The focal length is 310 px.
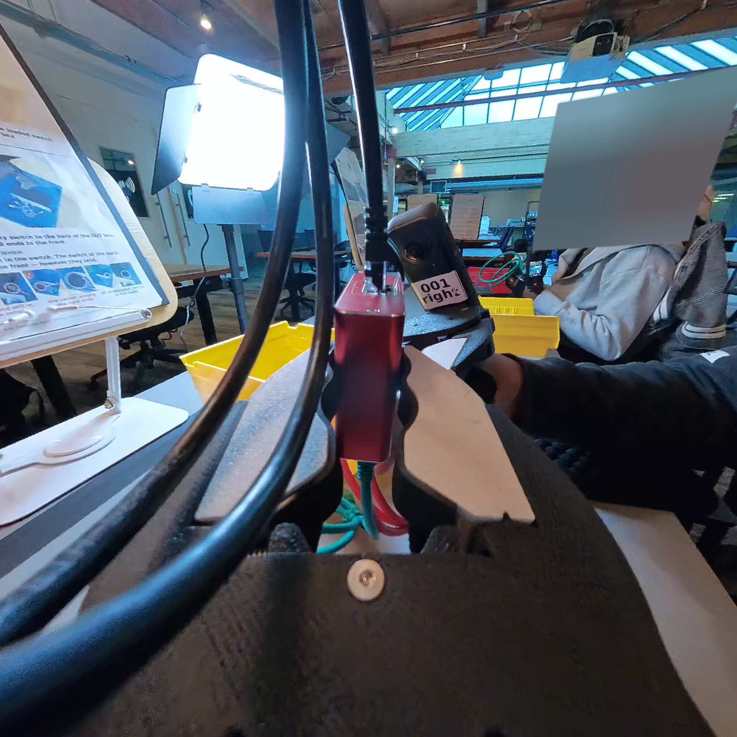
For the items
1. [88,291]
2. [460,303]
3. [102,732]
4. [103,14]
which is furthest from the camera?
[103,14]

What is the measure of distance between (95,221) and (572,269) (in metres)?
1.213

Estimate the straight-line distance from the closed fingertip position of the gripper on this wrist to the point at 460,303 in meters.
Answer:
0.145

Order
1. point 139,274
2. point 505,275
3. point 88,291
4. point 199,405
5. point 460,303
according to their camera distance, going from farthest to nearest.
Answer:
point 505,275
point 199,405
point 139,274
point 88,291
point 460,303

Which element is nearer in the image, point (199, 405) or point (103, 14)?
point (199, 405)

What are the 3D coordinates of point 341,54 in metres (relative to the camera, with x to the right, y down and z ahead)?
(-0.373, -4.327, 4.264)

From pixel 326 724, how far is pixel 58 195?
55.8 centimetres

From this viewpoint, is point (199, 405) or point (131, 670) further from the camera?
point (199, 405)

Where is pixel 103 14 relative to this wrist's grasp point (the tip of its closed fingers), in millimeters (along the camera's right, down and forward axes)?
(-2990, -3976, 3340)

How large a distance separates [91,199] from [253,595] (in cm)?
55.5

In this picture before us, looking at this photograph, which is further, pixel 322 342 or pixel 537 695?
pixel 322 342

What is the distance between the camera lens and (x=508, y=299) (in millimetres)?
864

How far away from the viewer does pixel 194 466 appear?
0.237 ft

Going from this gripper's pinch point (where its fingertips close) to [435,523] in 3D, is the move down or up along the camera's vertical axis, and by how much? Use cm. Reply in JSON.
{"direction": "down", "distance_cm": 4.4}

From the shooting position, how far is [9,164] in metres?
0.340

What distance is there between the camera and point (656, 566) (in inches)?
10.15

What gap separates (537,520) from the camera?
6.3cm

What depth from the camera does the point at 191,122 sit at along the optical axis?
0.503 meters

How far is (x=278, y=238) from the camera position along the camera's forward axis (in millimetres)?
84

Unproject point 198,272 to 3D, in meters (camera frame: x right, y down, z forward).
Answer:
(-1.037, -0.584, 1.884)

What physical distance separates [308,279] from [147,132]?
325.1cm

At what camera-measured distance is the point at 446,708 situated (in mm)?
38

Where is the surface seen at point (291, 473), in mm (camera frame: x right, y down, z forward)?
(-17, 24, 70)

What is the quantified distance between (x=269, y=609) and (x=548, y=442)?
0.411 metres

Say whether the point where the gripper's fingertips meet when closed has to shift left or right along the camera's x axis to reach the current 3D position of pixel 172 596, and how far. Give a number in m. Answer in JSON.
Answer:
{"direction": "left", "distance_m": 0.030}

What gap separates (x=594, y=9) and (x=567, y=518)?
219.74 inches

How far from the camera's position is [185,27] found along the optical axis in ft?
12.554
